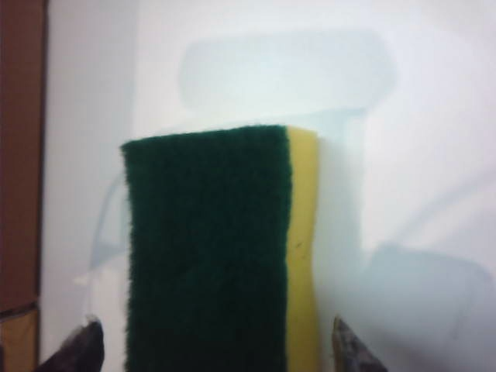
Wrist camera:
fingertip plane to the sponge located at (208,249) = 2.8 centimetres
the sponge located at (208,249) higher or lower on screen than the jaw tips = Higher
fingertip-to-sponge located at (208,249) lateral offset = Left 0.7 centimetres
